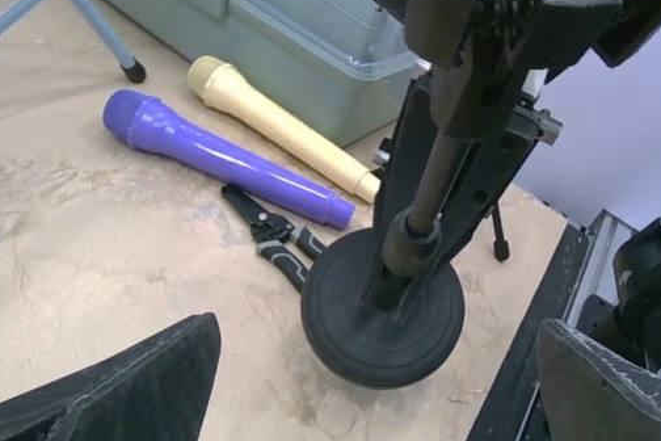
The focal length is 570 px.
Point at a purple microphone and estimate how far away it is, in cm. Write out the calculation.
Position in the image: (144, 124)
Edges: (106, 103), (347, 223)
Size in the image = sqrt((347 - 106)^2 + (223 - 103)^2) = 269 px
Physical size ≈ 23.1 cm
Distance = focal length * physical size / size in the image = 570 * 23.1 / 269 = 48.9 cm
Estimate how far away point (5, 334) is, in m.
0.347
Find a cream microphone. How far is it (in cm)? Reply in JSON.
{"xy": [222, 87], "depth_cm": 57.2}
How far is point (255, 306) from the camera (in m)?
0.436
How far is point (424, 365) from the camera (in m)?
0.356
